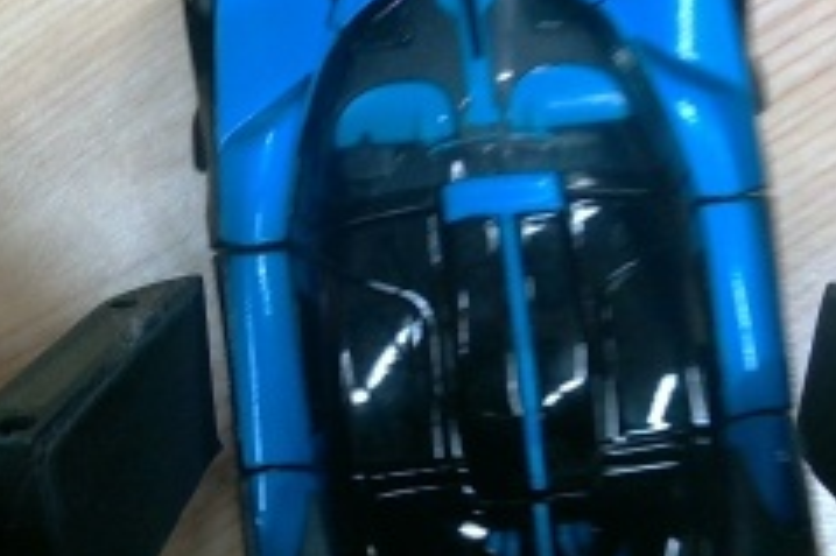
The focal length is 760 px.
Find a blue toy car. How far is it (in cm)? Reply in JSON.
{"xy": [480, 155], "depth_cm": 7.4}
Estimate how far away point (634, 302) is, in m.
0.07
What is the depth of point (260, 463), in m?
0.08
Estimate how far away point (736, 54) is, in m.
0.09
